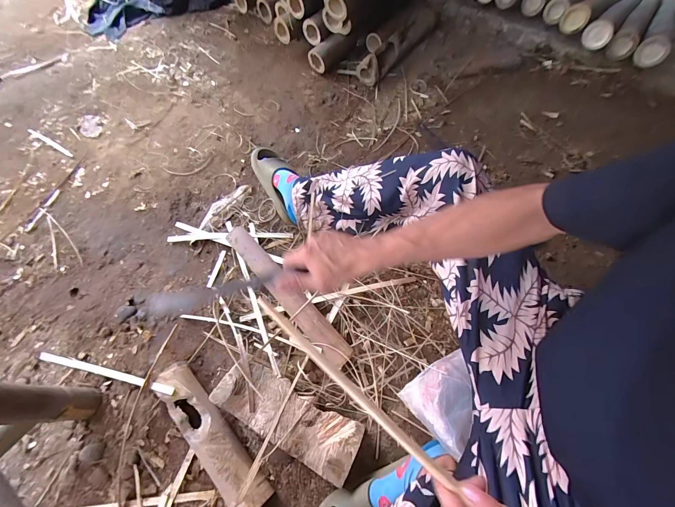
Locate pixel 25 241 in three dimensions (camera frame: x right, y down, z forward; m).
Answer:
(-0.834, -0.032, 0.814)

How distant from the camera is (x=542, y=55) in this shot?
112.4cm

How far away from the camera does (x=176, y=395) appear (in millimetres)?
607

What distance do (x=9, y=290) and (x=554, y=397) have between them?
1140 millimetres

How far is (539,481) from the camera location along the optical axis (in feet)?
1.117

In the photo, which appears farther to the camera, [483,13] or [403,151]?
[483,13]

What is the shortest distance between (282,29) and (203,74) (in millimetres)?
328

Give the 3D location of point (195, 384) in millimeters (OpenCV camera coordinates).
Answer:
(-297, 272, 636)

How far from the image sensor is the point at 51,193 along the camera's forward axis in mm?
887

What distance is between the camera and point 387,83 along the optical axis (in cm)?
107.4

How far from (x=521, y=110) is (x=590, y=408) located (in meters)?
1.012

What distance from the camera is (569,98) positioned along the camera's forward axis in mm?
1041

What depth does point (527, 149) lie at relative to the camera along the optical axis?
3.102 ft

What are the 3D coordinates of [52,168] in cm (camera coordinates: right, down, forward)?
(-86.3, -25.8, 92.2)

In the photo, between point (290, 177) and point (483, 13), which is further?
point (483, 13)

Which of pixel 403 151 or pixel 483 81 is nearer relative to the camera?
pixel 403 151

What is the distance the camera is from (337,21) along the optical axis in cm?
86.7

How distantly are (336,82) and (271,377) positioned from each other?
3.183 ft

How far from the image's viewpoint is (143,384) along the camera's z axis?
0.632 metres

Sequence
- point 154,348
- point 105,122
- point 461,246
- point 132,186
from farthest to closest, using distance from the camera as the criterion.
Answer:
point 105,122 → point 132,186 → point 154,348 → point 461,246

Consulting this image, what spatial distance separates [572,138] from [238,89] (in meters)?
1.108

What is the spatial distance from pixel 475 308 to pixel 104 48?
1.577m

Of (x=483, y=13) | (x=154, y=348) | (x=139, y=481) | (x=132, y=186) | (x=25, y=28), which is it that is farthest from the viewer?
(x=25, y=28)
